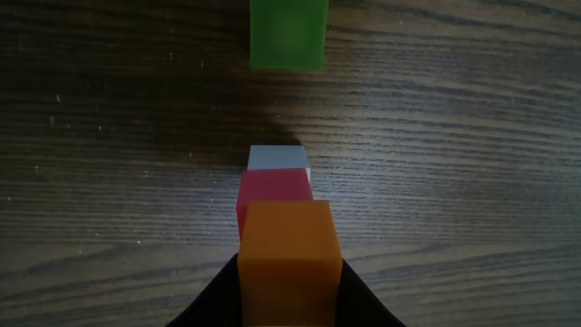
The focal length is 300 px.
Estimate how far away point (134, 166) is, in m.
0.142
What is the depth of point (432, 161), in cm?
15.1
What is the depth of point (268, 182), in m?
0.112
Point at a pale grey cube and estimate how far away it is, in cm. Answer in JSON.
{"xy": [278, 158], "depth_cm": 13.0}
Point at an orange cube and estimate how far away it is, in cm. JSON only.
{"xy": [290, 259], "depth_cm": 7.5}
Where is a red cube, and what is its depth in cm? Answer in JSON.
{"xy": [271, 189], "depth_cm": 10.7}
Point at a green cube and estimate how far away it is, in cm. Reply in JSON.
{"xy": [290, 33], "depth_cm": 9.9}
